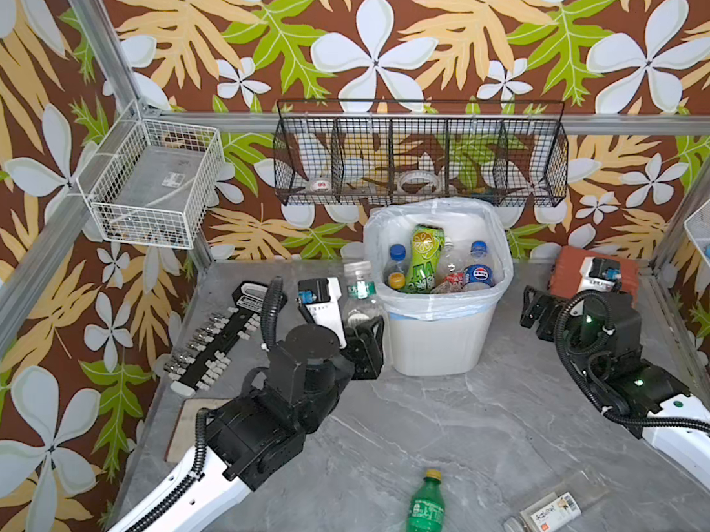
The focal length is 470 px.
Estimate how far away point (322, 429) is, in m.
0.94
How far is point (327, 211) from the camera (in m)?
1.14
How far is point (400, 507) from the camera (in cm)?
85.1
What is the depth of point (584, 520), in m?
0.83
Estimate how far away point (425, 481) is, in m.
0.85
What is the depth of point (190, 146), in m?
0.95
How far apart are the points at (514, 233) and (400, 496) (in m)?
0.69
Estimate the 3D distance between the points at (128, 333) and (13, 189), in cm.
35.4
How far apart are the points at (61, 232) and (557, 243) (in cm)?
104.0
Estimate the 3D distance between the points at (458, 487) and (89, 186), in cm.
81.4
